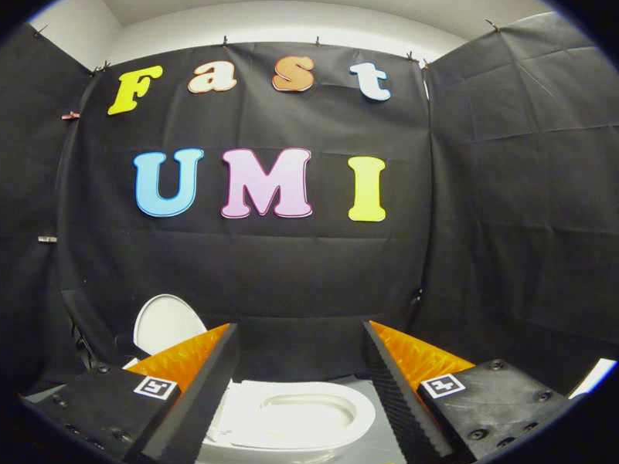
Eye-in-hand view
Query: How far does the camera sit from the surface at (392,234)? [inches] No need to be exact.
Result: Around 41 in.
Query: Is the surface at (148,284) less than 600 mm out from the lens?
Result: No
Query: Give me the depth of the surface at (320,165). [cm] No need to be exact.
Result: Somewhere near 101 cm.
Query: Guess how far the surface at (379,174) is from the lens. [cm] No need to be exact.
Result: About 103 cm.
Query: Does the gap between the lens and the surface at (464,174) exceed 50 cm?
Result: Yes
